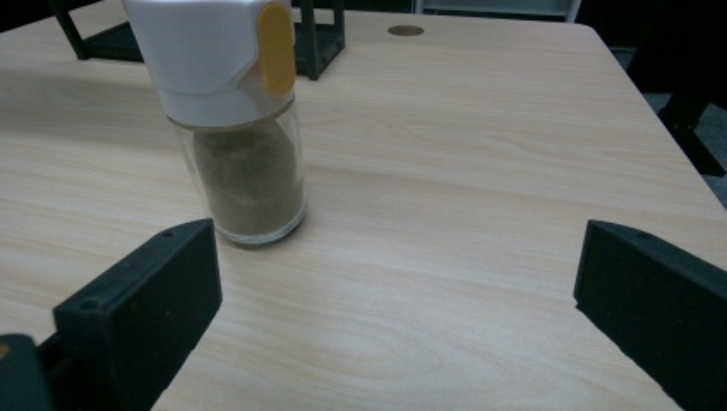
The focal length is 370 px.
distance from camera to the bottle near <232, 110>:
13.8 cm
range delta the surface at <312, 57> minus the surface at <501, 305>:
17.3 cm
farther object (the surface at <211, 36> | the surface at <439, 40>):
The surface at <439, 40>
